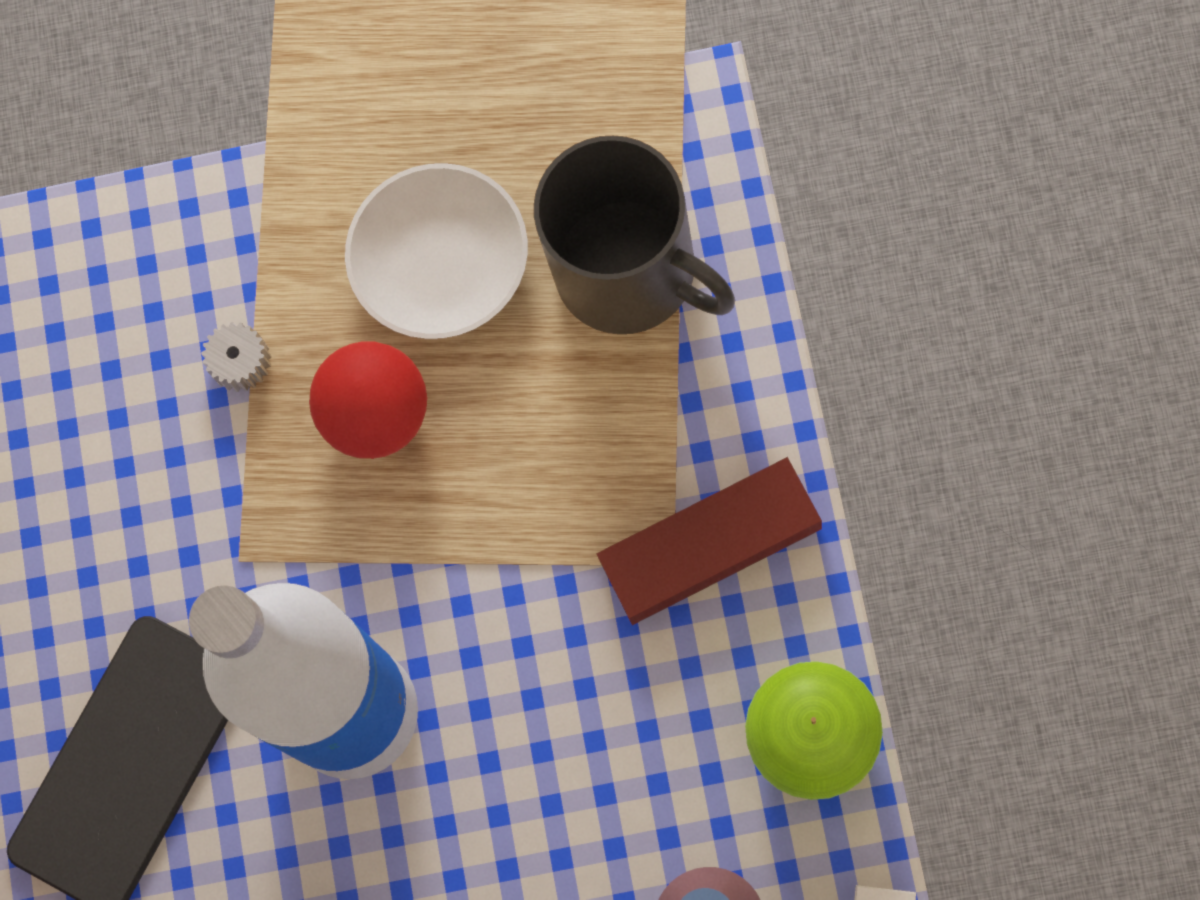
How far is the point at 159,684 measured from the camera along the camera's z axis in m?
1.349

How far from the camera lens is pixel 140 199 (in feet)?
4.694

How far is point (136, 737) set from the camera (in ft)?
4.405

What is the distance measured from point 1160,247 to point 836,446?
0.367 m

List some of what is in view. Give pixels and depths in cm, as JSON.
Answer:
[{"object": "block", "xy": [710, 540], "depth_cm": 132.3}, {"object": "bottle", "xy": [304, 678], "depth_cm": 112.8}]

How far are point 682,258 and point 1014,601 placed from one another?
101.1 cm

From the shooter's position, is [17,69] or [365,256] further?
[17,69]

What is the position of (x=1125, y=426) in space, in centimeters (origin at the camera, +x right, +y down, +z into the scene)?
(49.5, -2.2, 224.5)

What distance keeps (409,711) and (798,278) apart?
108.4 cm

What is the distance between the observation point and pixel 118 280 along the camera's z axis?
1.419m

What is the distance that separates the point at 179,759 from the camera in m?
1.337

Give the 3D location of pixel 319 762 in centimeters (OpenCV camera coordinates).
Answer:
(-14.8, 16.5, 125.6)

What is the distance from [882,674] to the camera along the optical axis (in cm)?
220.9

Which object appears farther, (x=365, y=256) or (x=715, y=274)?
(x=365, y=256)

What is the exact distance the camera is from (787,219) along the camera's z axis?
2325 mm

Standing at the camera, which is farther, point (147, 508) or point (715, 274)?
point (147, 508)

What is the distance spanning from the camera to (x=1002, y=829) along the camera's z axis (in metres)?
2.165

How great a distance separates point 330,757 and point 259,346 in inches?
10.44
